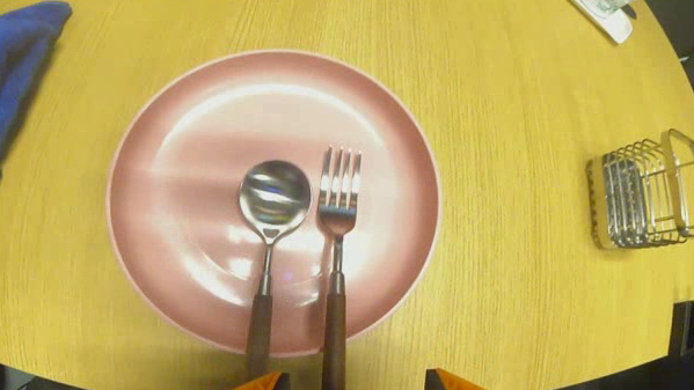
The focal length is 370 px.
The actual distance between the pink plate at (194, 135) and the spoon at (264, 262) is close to 105 millimetres.
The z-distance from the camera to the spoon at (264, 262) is 217 millimetres.
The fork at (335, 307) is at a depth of 208 millimetres.
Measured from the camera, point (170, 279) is 198 millimetres away.
